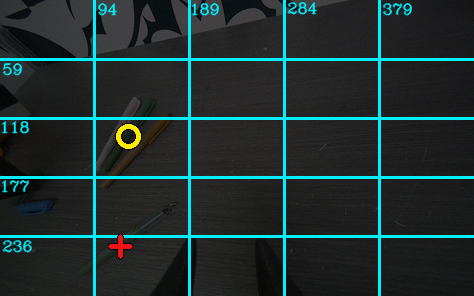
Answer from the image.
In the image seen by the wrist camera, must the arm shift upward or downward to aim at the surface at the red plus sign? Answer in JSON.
{"estimate": "down"}
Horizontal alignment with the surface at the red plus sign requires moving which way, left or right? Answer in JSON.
{"estimate": "left"}
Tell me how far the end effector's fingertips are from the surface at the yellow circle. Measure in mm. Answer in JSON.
{"estimate_mm": 249}
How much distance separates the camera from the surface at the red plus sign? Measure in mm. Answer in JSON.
{"estimate_mm": 188}
